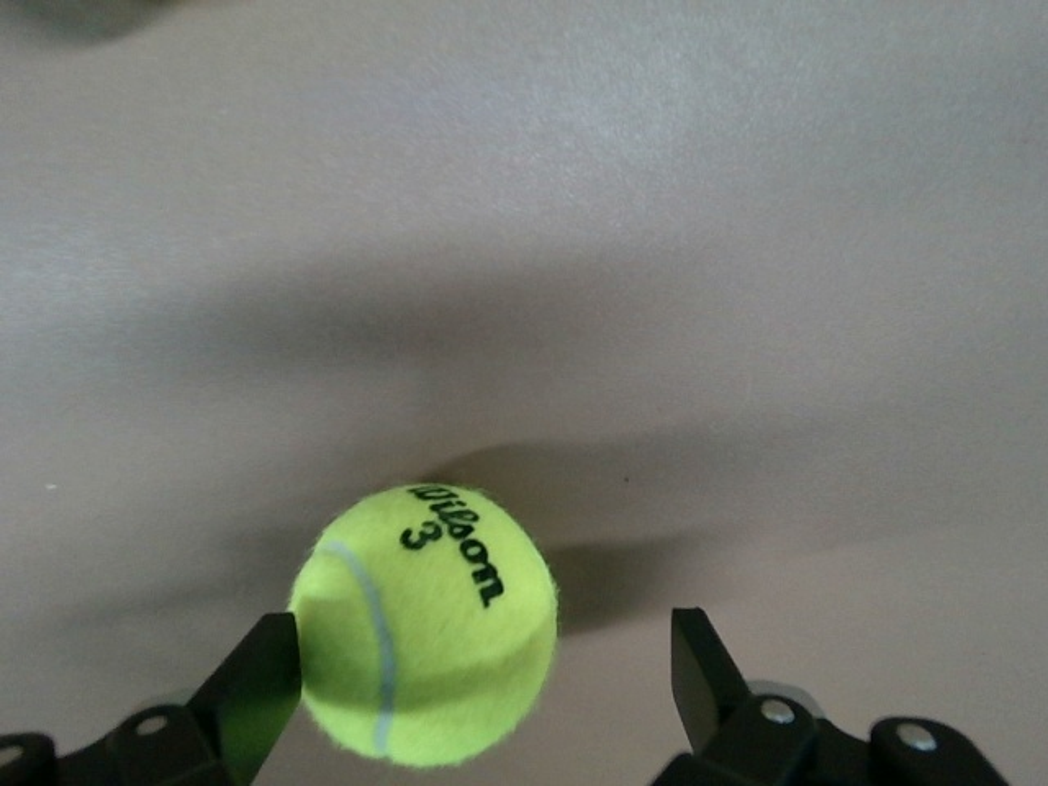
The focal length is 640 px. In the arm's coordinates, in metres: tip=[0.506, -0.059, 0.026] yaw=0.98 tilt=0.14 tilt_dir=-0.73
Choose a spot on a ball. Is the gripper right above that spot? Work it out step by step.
Ball: at (426, 623)
Spot straight below the gripper: (486, 626)
Offset right in the image ≈ -0.010 m
Offset up in the image ≈ 0.020 m
Image right, in the arm's axes = (cos(yaw), sin(yaw)) = (cos(0.98), sin(0.98)) = (0.557, 0.830)
Image up, in the arm's axes = (-sin(yaw), cos(yaw)) = (-0.830, 0.557)
Move = offset right × image right + offset up × image up = -0.010 × (0.557, 0.830) + 0.020 × (-0.830, 0.557) = (-0.022, 0.003) m
New position = tip + move = (0.506, -0.059) + (-0.022, 0.003) = (0.484, -0.056) m
Distance to move = √((-0.022)² + 0.003²) = 0.022 m
Lined up (within 0.02 m)? 0.022 ≥ 0.02, so no
